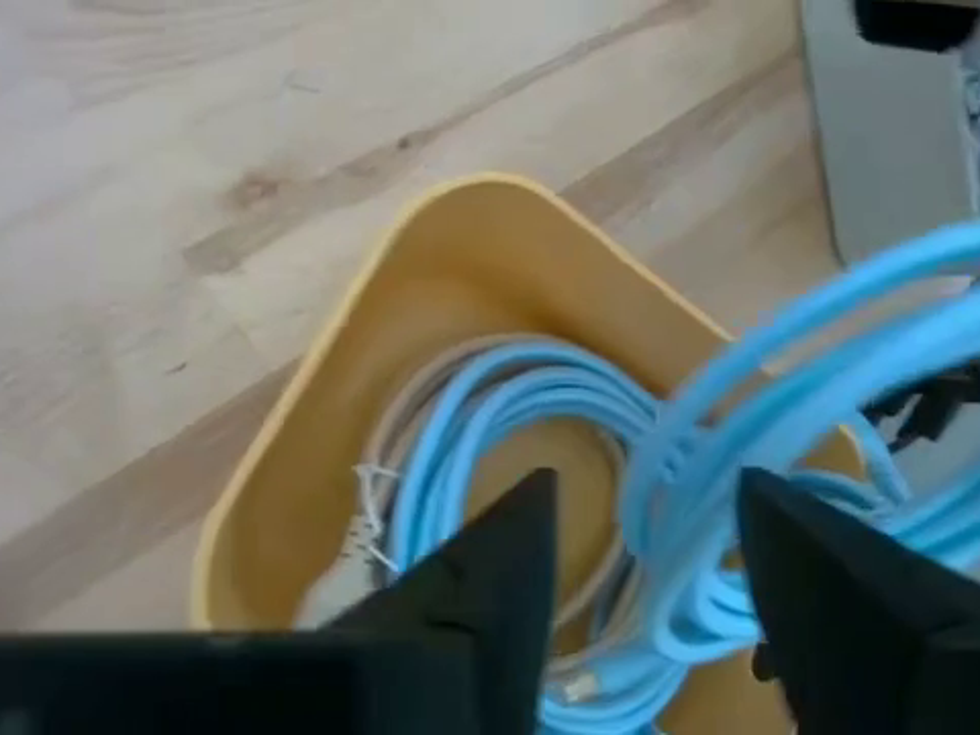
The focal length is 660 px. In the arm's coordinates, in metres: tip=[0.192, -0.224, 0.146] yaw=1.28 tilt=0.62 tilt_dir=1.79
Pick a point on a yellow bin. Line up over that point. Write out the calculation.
Yellow bin: pixel (405, 350)
Going straight down, the gripper lands at: (436, 422)
Offset right in the image ≈ 0.003 m
Offset up in the image ≈ 0.021 m
Image right, in the arm's axes = (cos(yaw), sin(yaw)) = (cos(1.28), sin(1.28)) = (0.287, 0.958)
Image up, in the arm's axes = (-sin(yaw), cos(yaw)) = (-0.958, 0.287)
Move = offset right * image right + offset up * image up = 0.003 * (0.287, 0.958) + 0.021 * (-0.958, 0.287) = (-0.019, 0.009) m
Target = tip + move = (0.192, -0.224) + (-0.019, 0.009) = (0.173, -0.215) m
Distance to move = sqrt((-0.019)^2 + 0.009^2) = 0.021 m
Lined up before the move (within 0.02 m)? 0.021 >= 0.02, so no
